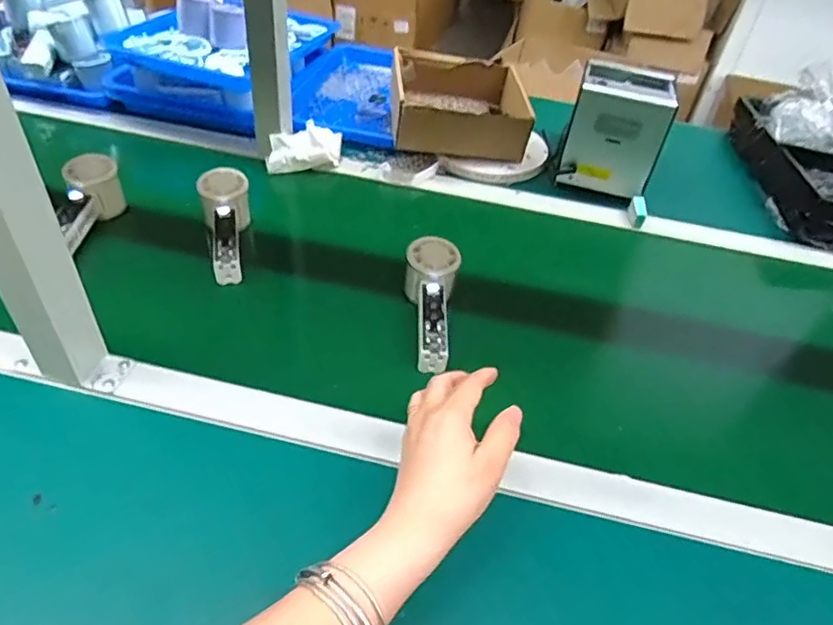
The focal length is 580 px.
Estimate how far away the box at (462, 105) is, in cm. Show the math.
Endpoints: (391, 111), (534, 111)
Physical span: about 21.8 cm
Span in pixels = 534 - 391 = 143 px
Distance = focal length * physical span / span in pixels = 580 * 21.8 / 143 = 88.4 cm
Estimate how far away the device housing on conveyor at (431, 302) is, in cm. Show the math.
Endpoints: (434, 235), (427, 373)
Physical span: about 14.3 cm
Span in pixels = sqrt((434 - 427)^2 + (373 - 235)^2) = 138 px
Distance = focal length * physical span / span in pixels = 580 * 14.3 / 138 = 60.1 cm
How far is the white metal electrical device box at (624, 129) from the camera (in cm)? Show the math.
Endpoints: (638, 68), (601, 193)
Physical span: about 18.6 cm
Span in pixels = sqrt((638 - 601)^2 + (193 - 68)^2) = 130 px
Distance = focal length * physical span / span in pixels = 580 * 18.6 / 130 = 83.0 cm
